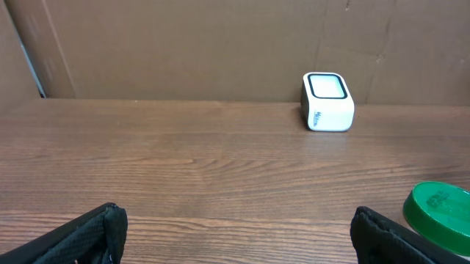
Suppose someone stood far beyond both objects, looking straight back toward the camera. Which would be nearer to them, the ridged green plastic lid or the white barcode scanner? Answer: the white barcode scanner
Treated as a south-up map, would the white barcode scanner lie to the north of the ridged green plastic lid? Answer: no
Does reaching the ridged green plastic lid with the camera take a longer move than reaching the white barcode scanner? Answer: no
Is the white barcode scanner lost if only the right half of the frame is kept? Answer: no
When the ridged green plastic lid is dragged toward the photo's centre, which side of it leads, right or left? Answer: left
